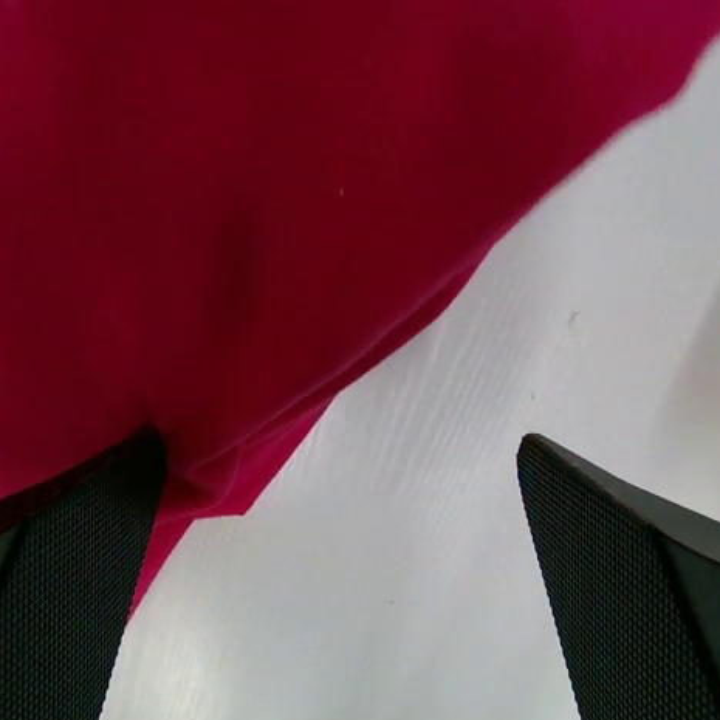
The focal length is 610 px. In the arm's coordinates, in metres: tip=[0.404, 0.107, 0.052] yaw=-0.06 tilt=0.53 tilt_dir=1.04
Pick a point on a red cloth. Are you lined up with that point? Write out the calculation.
Red cloth: pixel (171, 216)
Going straight down, the gripper lands at: (322, 416)
Offset right in the picture ≈ -0.034 m
Offset up in the picture ≈ 0.055 m
Picture right, in the arm's axes = (cos(yaw), sin(yaw)) = (cos(-0.06), sin(-0.06)) = (0.998, -0.060)
Picture up, in the arm's axes = (-sin(yaw), cos(yaw)) = (0.060, 0.998)
Move = offset right × picture right + offset up × picture up = -0.034 × (0.998, -0.060) + 0.055 × (0.060, 0.998) = (-0.031, 0.057) m
Target = tip + move = (0.404, 0.107) + (-0.031, 0.057) = (0.373, 0.164) m
Distance to move = √((-0.031)² + 0.057²) = 0.065 m
Lined up (within 0.02 m)? 0.065 ≥ 0.02, so no
